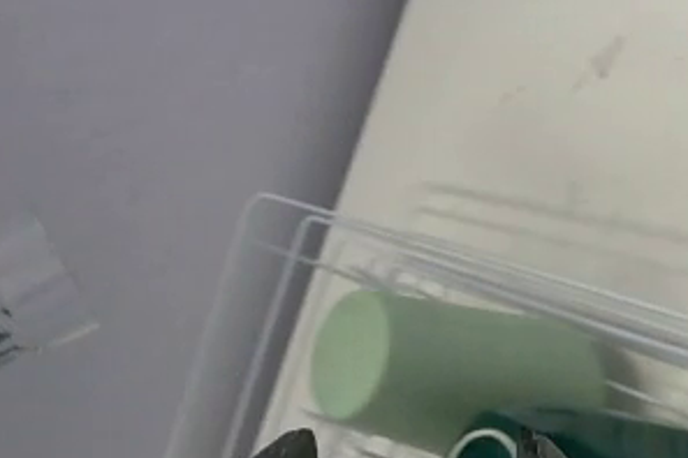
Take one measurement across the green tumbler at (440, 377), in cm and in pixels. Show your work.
Actual span ≈ 14.5 cm
Edges: (312, 354), (601, 406)
Span in the image = √((601 - 312)² + (406 - 354)²) = 294 px
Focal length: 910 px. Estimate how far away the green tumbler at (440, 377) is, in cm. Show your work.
Distance from the camera = focal length · actual span / span in the image = 910 · 14.5 / 294 = 44.9 cm
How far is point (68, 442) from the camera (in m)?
0.711
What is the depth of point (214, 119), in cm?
71.2
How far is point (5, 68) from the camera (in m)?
0.619
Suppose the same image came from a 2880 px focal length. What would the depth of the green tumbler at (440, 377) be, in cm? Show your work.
Distance from the camera = focal length · actual span / span in the image = 2880 · 14.5 / 294 = 142.0 cm
